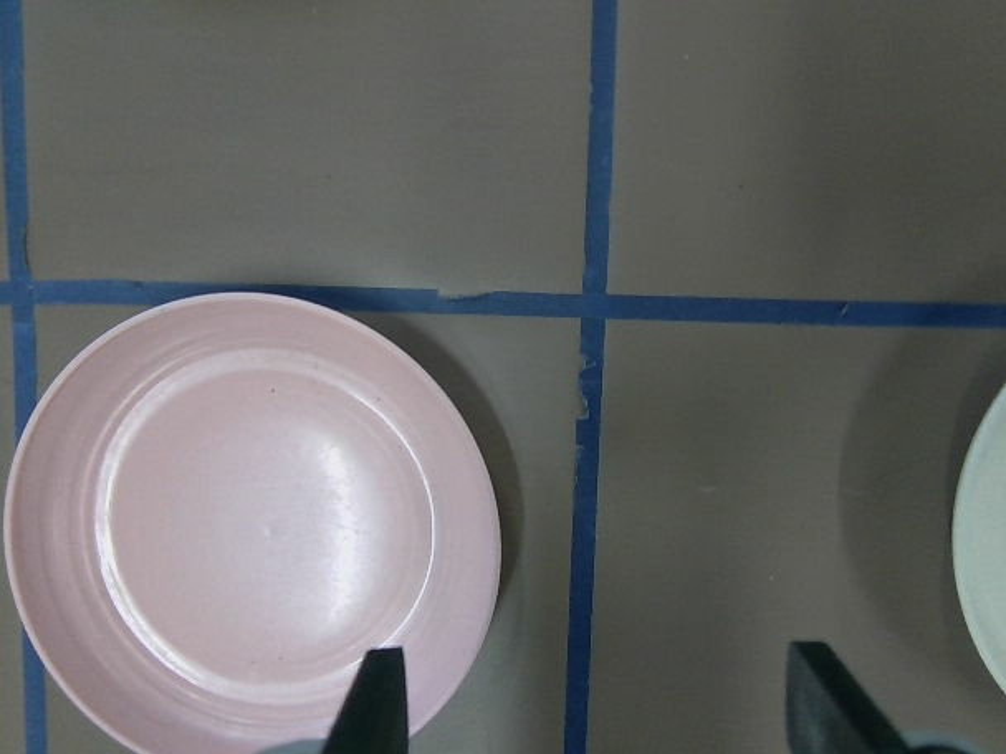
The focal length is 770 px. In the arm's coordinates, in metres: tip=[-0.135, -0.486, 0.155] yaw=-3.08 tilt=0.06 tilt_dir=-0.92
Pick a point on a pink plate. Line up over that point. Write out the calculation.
Pink plate: pixel (252, 503)
Where the gripper would land: (578, 508)
Offset right in the picture: about -0.140 m
Offset up in the picture: about 0.005 m
Picture right, in the arm's axes = (cos(yaw), sin(yaw)) = (cos(-3.08), sin(-3.08)) = (-0.998, -0.062)
Picture up, in the arm's axes = (-sin(yaw), cos(yaw)) = (0.062, -0.998)
Move = offset right * picture right + offset up * picture up = -0.140 * (-0.998, -0.062) + 0.005 * (0.062, -0.998) = (0.140, 0.004) m
Target = tip + move = (-0.135, -0.486) + (0.140, 0.004) = (0.005, -0.482) m
Distance to move = sqrt(0.140^2 + 0.004^2) = 0.140 m
Lined up before the move (within 0.02 m)? 0.140 >= 0.02, so no
